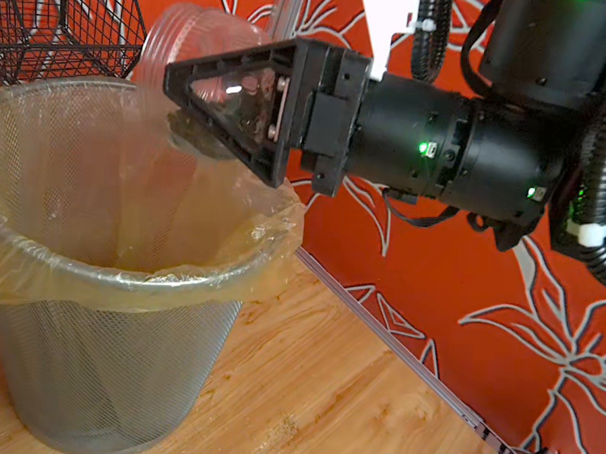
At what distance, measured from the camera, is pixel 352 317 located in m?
0.756

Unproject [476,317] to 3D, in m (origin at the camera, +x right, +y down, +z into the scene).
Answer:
(0.275, 0.137, 0.727)

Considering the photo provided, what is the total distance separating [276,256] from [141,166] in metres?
0.221

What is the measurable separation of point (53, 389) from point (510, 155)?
15.42 inches

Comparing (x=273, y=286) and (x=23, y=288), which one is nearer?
(x=23, y=288)

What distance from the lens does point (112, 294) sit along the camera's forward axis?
283 mm

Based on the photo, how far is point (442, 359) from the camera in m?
0.784

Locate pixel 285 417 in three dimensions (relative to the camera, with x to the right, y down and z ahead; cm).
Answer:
(-2.3, 23.1, 57.1)

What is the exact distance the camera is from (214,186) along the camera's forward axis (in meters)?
0.467

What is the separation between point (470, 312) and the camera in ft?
2.400

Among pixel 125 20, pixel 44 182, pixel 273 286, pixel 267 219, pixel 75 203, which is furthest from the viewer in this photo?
pixel 125 20

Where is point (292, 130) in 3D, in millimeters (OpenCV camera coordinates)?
(-5, -44, 227)

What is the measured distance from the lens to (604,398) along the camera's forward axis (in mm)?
637

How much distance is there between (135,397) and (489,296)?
53.6 cm

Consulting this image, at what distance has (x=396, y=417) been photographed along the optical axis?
63.7 centimetres

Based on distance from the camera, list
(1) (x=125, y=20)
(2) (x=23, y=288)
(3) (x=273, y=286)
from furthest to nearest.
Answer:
(1) (x=125, y=20) > (3) (x=273, y=286) > (2) (x=23, y=288)

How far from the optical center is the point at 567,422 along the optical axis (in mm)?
676

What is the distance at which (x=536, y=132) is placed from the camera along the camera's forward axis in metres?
0.245

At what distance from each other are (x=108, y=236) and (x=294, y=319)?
307 mm

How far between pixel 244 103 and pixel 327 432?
466mm

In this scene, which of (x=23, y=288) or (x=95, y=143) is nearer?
(x=23, y=288)

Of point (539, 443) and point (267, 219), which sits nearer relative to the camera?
point (267, 219)

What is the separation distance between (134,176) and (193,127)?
26.3 cm
